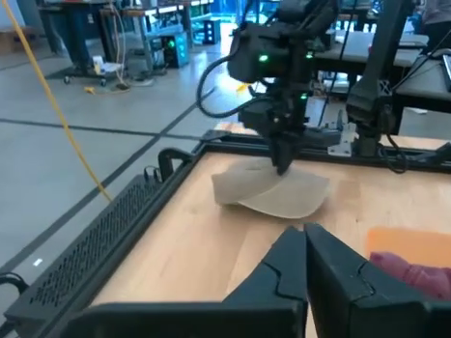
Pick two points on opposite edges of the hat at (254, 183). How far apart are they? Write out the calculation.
Actual size ≈ 19.5 cm
Edges: (215, 174), (323, 199)
Size in the image = √((323 - 215)² + (199 - 174)²) = 111 px
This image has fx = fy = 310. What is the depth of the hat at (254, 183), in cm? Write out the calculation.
Distance = focal length · actual size / size in the image = 310 · 19.5 / 111 = 54.5 cm
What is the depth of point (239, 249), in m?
0.47
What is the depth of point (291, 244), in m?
0.09
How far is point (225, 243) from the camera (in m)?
0.47
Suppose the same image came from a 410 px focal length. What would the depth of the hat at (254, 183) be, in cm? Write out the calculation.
Distance = focal length · actual size / size in the image = 410 · 19.5 / 111 = 72.0 cm
